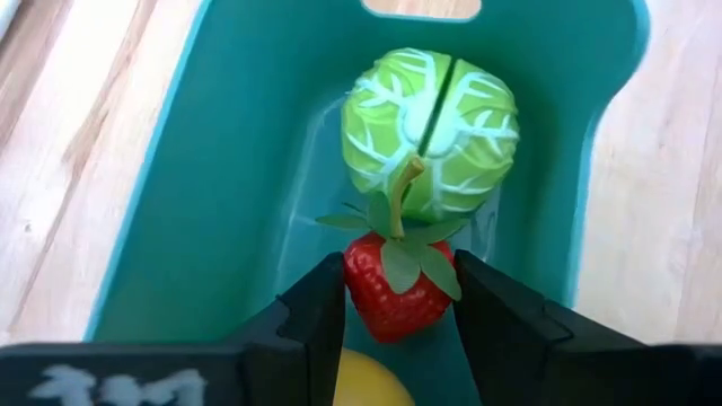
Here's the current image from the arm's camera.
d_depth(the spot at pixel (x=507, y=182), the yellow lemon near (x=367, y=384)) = 3.3 cm
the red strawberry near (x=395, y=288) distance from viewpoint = 8.8 cm
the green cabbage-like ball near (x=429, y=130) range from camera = 9.5 cm
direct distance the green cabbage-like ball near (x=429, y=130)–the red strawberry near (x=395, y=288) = 4.1 cm
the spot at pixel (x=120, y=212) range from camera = 15.6 cm
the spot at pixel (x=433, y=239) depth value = 9.5 cm
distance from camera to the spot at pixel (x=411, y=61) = 10.2 cm
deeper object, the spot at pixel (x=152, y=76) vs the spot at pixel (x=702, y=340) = The spot at pixel (x=152, y=76)
